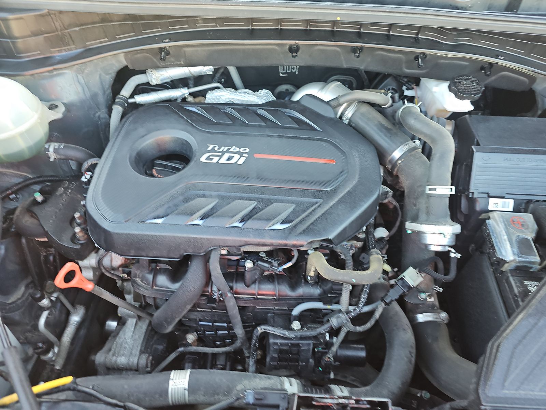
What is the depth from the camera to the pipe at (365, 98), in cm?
74.1
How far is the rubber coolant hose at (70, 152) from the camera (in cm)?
70.0
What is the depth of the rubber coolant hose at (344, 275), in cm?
62.8
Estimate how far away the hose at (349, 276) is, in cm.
62.8
